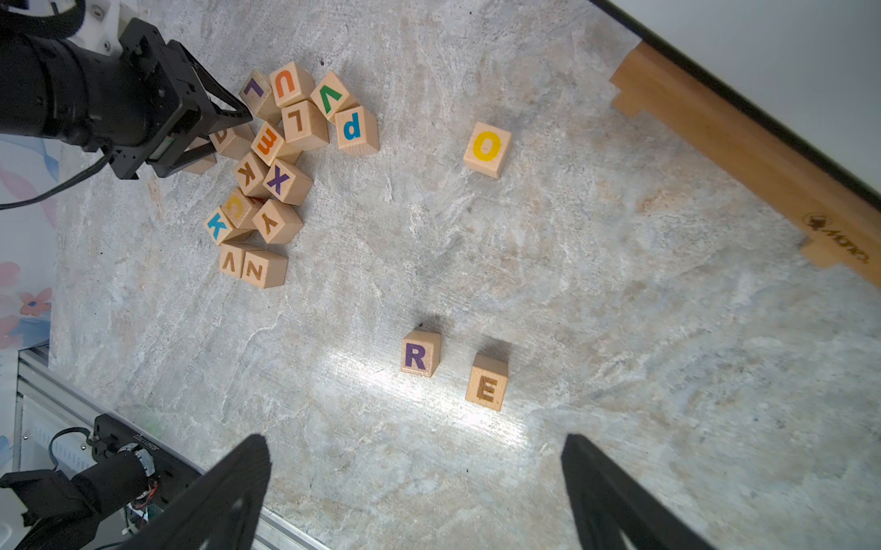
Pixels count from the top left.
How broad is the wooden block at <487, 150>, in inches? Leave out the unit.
1.2
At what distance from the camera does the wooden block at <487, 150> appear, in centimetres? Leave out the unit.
24.2
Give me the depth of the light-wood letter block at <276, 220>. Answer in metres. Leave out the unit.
0.304
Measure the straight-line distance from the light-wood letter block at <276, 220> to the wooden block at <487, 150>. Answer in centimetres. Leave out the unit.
20.8
